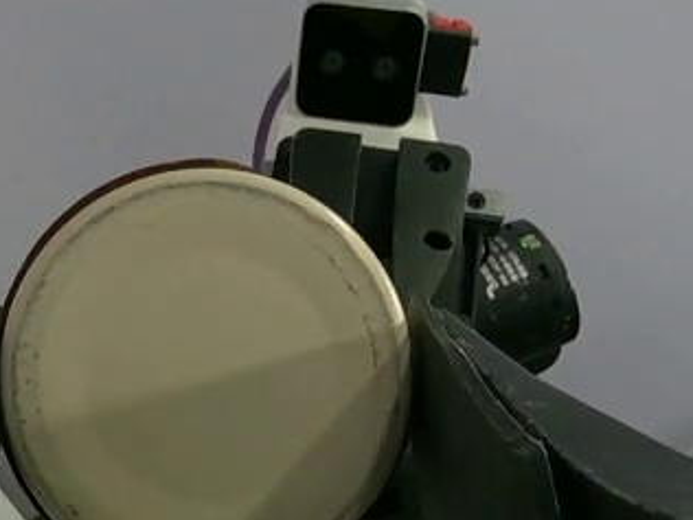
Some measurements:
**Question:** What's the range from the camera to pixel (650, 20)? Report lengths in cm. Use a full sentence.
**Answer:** From the viewpoint of this photo, pixel (650, 20) is 75.1 cm away.

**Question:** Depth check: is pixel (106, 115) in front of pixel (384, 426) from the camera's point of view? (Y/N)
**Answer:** N

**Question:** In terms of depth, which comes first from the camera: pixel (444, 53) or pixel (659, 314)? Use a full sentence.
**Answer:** When pixel (444, 53) and pixel (659, 314) are compared by distance to the camera, the closer is pixel (444, 53).

